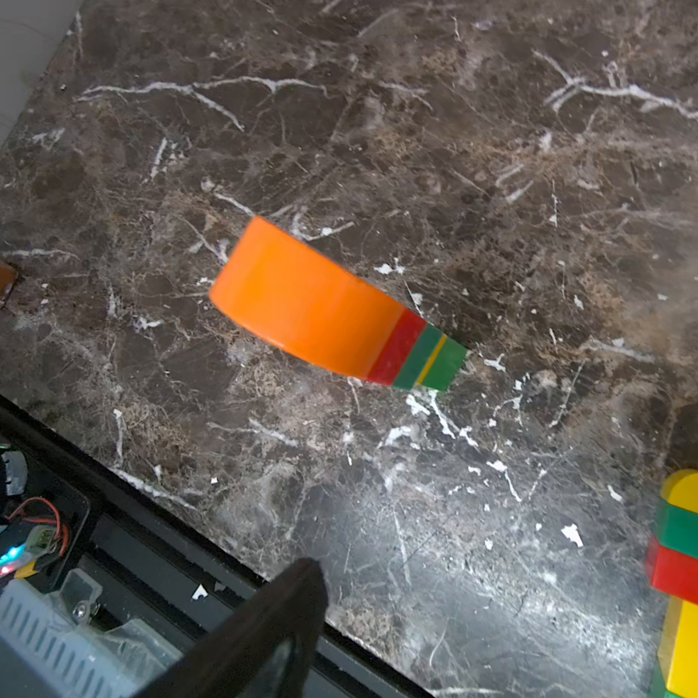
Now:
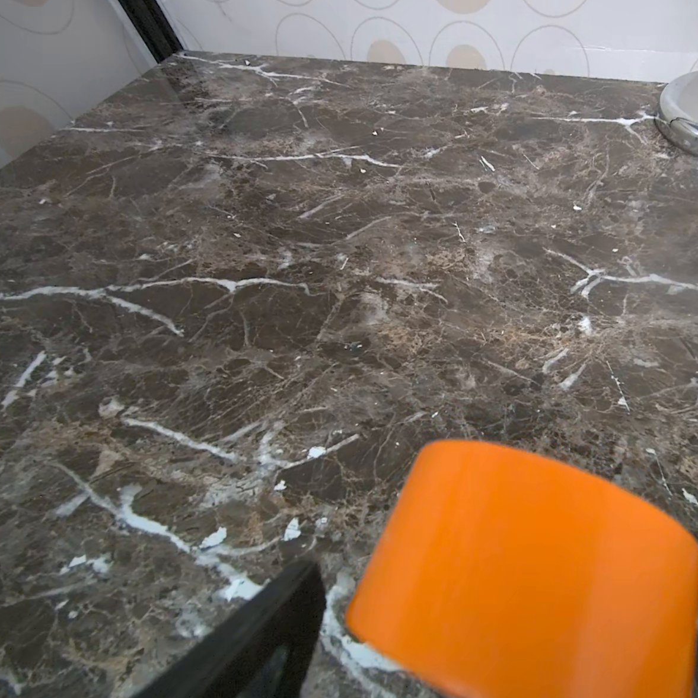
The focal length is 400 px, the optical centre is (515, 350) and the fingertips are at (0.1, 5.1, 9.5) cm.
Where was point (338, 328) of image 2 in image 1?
[346, 131]
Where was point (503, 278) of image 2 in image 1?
[485, 85]
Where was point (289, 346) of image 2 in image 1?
[311, 144]
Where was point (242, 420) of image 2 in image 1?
[282, 202]
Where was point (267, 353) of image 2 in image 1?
[297, 150]
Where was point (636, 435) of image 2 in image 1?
[554, 248]
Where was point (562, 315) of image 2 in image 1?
[528, 129]
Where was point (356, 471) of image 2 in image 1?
[350, 248]
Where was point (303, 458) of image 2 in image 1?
[318, 234]
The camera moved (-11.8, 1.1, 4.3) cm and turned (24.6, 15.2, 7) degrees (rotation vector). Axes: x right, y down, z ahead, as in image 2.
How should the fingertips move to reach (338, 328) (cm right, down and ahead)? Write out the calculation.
Match in image 1: (346, 131)
Lens distortion: small
With the camera's turn undone = (346, 131) rotated by (-24.6, -15.2, -7) degrees = (216, 333)
Disparity in x = 216 − 338 = -122 px
Pixels from centre = 216 − 515 = -299 px
Depth = (focal length × move right − pixels from centre × move ahead) ÷ disparity = (400 × (-11.8) − (-299) × 4.3) ÷ (-122) = (-4720 − (-1285.7)) ÷ (-122) = -3434.3 ÷ (-122) = 28.2 cm
Right of the camera ≈ -12.4 cm
Down from the camera ≈ -1.4 cm
From the fingertips = (right, down, depth) − fingertips = (-12.4, -1.4, 28.2) − (0.1, 5.1, 9.5) = (-12.5, -6.5, 18.7) cm
Would the fingertips close on that exact spot? no
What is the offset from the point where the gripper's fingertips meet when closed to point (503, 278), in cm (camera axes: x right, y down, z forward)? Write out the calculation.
Match in image 1: (485, 85)
Lens distortion: small
With the camera's turn undone = (485, 85) rotated by (-24.6, -15.2, -7) degrees = (367, 290)
Disparity in x = 367 − 503 = -136 px
Pixels from centre = 367 − 515 = -148 px
Depth = (focal length × move right − pixels from centre × move ahead) ÷ disparity = (400 × (-11.8) − (-148) × 4.3) ÷ (-136) = (-4720 − (-636.4)) ÷ (-136) = -4083.6 ÷ (-136) = 30.0 cm
Right of the camera ≈ -0.9 cm
Down from the camera ≈ -5.1 cm
From the fingertips = (right, down, depth) − fingertips = (-0.9, -5.1, 30.0) − (0.1, 5.1, 9.5) = (-1.0, -10.2, 20.5) cm
Would the fingertips close on that exact spot? no
